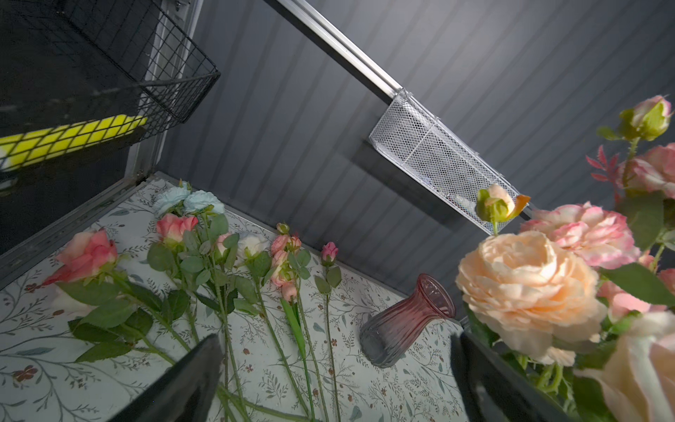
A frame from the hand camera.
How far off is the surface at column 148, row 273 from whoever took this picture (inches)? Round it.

approximately 16 in

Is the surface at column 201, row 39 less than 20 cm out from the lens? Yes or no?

no

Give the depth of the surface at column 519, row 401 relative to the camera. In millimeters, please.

approximately 62 mm

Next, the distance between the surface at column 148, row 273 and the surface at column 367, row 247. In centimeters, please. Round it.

approximately 55 cm

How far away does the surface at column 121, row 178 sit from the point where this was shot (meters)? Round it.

approximately 0.55 m

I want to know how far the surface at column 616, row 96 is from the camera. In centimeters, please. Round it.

approximately 55 cm

